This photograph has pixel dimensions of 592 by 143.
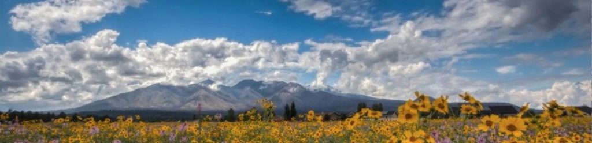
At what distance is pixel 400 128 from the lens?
10.0 meters

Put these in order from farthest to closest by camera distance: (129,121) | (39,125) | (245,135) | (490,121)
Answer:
1. (39,125)
2. (129,121)
3. (245,135)
4. (490,121)

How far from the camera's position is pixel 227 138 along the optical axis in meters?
9.38

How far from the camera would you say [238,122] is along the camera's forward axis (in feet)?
41.2

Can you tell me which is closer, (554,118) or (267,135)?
(554,118)

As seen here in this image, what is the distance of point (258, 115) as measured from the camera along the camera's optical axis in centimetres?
1177

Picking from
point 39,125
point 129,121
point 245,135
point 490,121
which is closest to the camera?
point 490,121

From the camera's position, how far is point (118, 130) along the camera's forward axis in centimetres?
1261

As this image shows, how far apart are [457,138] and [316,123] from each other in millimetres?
6840

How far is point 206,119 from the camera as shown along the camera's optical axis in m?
14.1

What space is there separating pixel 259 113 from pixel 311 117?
1.54m

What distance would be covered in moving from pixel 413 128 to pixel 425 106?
5.71 ft

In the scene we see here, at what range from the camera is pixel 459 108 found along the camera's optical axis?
5297 millimetres

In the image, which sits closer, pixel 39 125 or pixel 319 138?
pixel 319 138

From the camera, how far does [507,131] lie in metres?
4.60

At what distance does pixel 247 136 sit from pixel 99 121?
5.06 m

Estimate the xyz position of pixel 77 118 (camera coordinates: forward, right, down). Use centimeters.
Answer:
(1498, -710, 153)

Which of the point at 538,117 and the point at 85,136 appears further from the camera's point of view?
the point at 85,136

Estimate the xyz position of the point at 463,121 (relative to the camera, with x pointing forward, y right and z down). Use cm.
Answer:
(475, 173, 52)

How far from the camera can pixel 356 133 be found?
29.1ft

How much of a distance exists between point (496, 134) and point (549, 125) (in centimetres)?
782

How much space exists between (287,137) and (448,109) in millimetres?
5552

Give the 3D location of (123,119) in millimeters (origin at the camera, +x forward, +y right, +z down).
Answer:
(13180, -4931, 1379)
